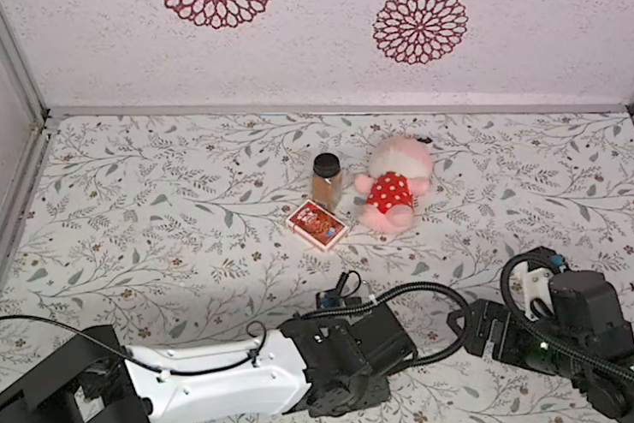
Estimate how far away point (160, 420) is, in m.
0.474
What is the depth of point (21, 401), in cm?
47.2
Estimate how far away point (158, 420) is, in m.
0.471
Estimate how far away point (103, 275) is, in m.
1.006
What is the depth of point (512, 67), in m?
1.220
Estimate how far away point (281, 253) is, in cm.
103.3
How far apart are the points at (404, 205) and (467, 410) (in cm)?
31.7
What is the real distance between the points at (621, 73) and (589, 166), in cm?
21.9
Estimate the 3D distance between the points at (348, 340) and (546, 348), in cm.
22.9
